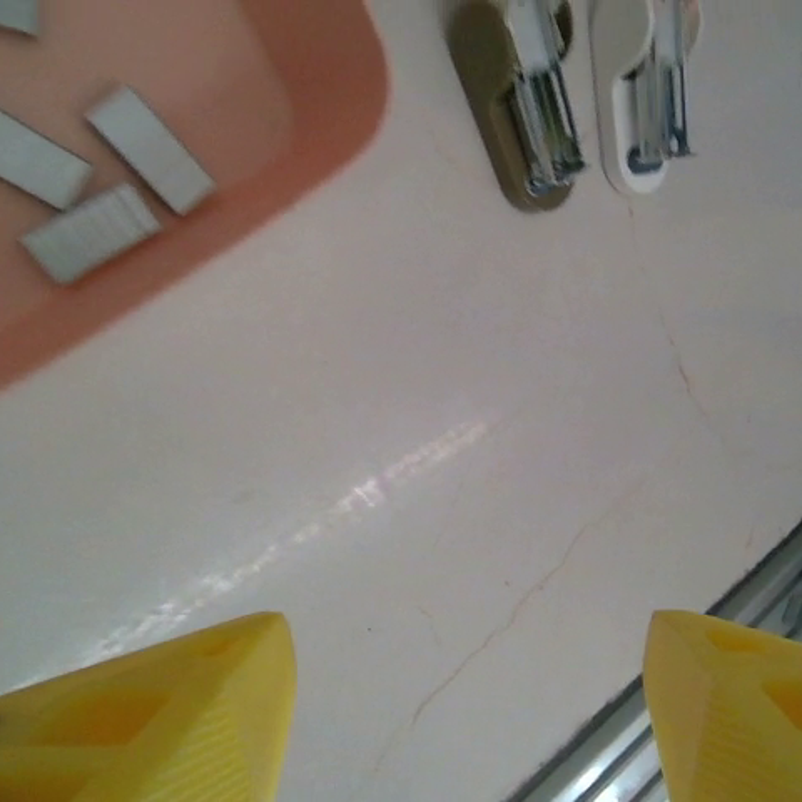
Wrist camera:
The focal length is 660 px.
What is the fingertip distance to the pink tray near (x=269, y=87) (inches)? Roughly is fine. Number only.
6
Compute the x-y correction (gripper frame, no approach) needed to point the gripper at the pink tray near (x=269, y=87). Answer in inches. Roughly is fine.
left: 2 / up: 3
